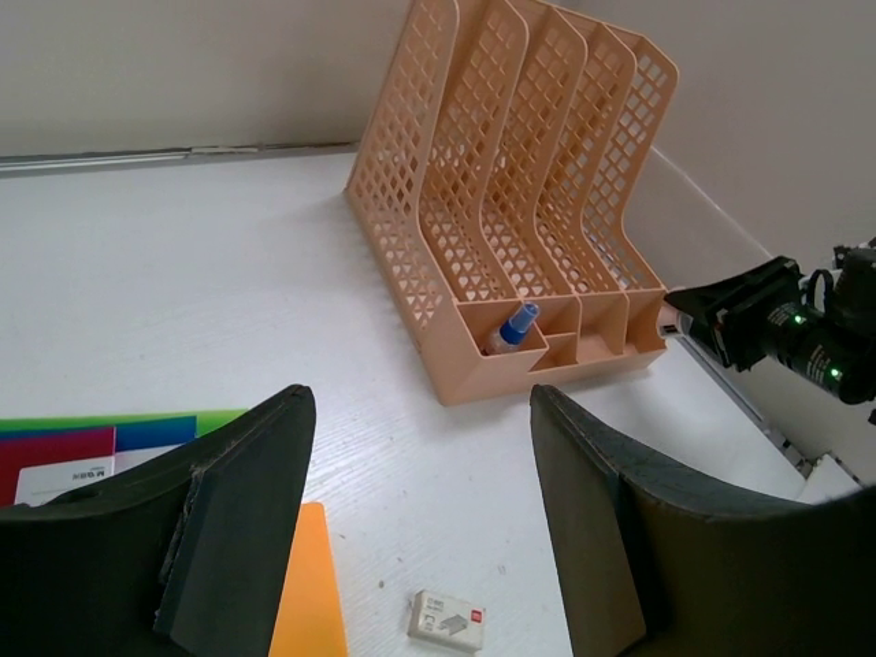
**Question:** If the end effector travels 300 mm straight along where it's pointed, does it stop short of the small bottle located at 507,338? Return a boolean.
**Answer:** False

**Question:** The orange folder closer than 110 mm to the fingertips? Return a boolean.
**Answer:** False

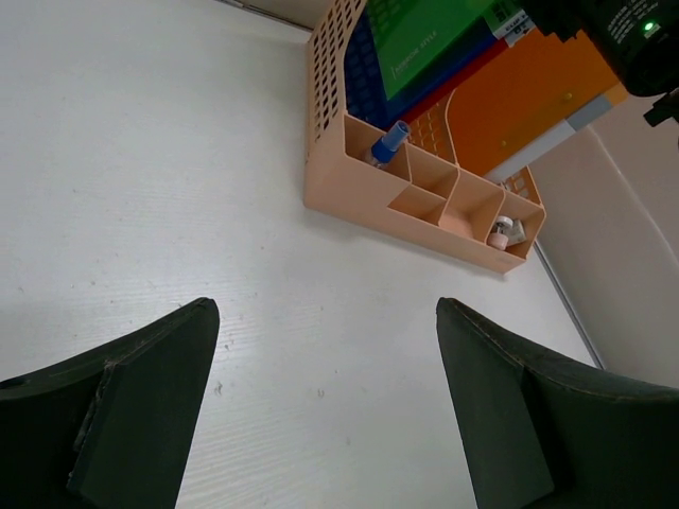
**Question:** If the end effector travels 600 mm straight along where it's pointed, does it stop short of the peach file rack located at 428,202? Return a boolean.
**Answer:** False

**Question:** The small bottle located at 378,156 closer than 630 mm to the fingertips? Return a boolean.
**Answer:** True

